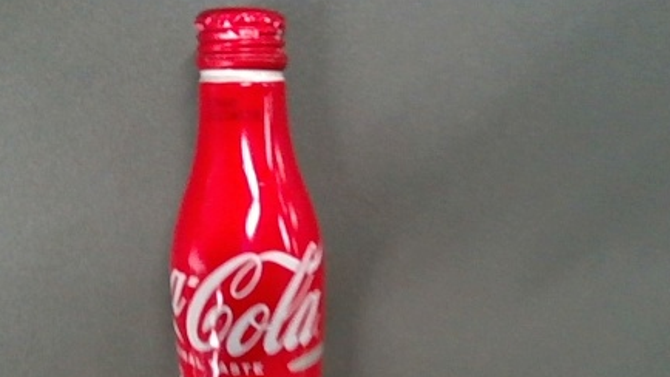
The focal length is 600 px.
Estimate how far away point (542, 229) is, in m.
0.23
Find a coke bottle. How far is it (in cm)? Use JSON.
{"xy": [249, 305], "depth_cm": 17.8}
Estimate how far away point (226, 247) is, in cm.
17.4
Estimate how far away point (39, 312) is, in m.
0.22
